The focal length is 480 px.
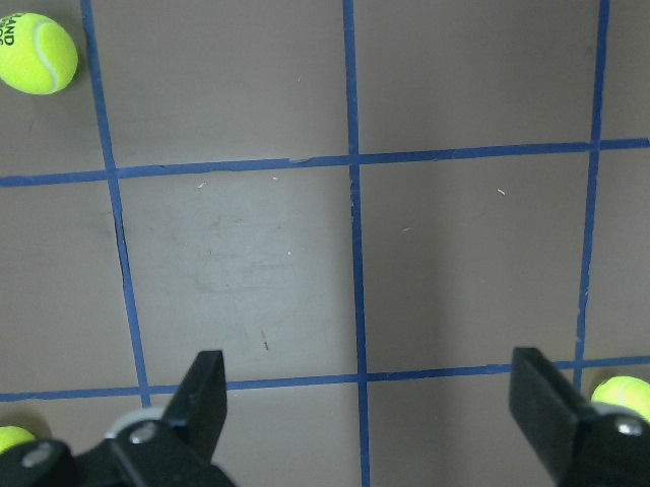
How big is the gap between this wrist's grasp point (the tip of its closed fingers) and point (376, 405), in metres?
0.401

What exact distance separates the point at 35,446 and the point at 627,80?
0.538 m

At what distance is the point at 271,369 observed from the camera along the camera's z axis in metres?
0.518

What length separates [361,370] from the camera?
1.709 ft

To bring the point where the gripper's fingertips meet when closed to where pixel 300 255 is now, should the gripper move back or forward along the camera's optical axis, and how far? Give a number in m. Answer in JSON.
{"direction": "forward", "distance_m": 0.330}

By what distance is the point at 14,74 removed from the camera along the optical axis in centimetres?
39.0

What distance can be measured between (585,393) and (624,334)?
7.9 centimetres

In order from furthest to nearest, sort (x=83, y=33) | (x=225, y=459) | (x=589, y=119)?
(x=225, y=459)
(x=589, y=119)
(x=83, y=33)

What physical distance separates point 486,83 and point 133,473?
1.493 ft

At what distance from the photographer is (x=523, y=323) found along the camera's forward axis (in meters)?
0.512

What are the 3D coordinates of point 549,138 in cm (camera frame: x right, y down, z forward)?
(21.4, -10.2, 46.8)

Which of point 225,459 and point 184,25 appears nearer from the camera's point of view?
point 184,25

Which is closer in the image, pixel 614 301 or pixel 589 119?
pixel 589 119

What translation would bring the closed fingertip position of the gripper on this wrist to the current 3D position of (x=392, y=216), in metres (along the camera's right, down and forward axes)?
(0.049, -0.064, 0.323)

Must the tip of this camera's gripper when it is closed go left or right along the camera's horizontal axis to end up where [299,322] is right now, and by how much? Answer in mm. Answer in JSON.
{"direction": "left", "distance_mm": 48}

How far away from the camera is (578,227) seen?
0.490m

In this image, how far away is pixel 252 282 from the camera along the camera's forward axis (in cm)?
49.5

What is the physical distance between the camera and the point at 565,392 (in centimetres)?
11.5

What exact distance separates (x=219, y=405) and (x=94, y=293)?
417mm

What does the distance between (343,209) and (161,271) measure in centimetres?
19.8

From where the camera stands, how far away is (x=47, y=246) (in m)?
0.481

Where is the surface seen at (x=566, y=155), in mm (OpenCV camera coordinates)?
(232, -86, 472)

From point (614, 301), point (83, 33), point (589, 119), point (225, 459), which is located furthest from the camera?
point (225, 459)

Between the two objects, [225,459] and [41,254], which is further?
[225,459]

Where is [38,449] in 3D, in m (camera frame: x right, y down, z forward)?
(-0.058, 0.041, 0.093)

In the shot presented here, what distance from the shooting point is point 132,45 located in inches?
17.29

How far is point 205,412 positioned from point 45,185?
43.8 cm
